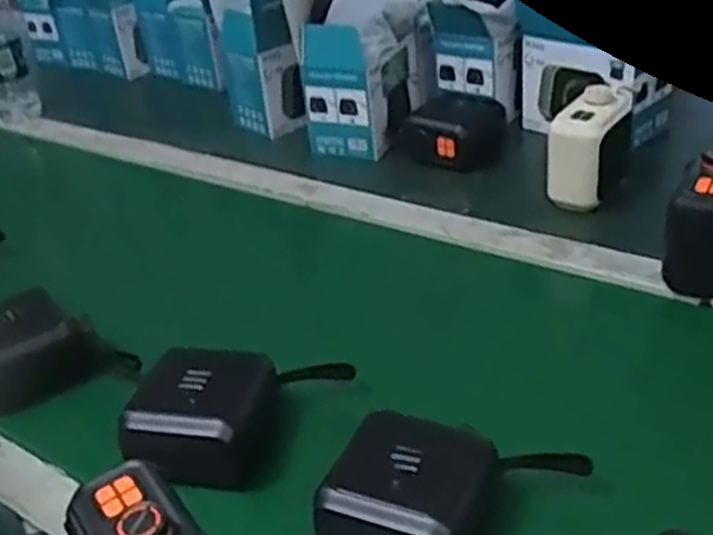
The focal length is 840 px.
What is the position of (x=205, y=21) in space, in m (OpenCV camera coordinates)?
(-0.205, -0.333, 1.142)

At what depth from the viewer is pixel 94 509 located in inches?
16.76

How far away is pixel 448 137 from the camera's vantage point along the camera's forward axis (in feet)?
2.914

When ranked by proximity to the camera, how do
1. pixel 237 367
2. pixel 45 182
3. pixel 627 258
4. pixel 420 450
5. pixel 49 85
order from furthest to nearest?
pixel 49 85 > pixel 45 182 > pixel 627 258 > pixel 237 367 > pixel 420 450

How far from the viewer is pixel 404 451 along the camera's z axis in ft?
1.610

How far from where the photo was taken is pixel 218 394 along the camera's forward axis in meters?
0.564

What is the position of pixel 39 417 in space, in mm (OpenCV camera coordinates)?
(-243, 115, 645)

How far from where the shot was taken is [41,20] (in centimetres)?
133.8

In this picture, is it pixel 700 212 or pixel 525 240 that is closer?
pixel 700 212

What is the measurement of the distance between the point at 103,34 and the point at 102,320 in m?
0.480

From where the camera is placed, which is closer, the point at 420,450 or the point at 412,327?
the point at 420,450

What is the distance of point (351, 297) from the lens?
102.6 cm

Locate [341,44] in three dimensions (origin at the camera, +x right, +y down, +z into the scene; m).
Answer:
(-0.017, -0.244, 0.922)

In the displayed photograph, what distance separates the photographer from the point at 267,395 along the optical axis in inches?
23.07

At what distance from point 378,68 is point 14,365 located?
0.498 meters

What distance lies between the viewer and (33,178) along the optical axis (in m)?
1.185

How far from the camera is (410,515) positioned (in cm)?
46.0

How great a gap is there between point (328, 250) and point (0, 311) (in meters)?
0.445

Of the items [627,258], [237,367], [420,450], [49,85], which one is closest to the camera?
[420,450]

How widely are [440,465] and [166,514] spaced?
0.171 meters

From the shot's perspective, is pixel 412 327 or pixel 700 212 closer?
pixel 700 212

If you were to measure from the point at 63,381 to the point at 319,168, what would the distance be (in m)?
0.476

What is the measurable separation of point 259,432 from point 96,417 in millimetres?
165
